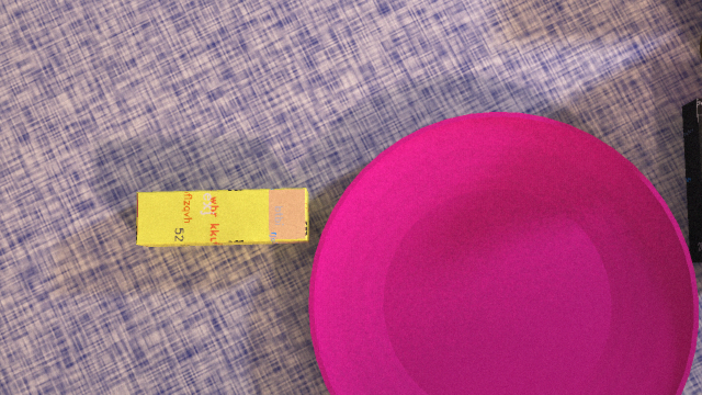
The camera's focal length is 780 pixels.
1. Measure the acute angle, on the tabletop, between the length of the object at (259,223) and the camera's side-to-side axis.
1°
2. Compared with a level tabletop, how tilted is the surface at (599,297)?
0°
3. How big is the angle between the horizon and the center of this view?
83°
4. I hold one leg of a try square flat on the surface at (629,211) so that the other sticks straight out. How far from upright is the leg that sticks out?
24°
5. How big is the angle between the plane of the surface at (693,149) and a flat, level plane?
90°
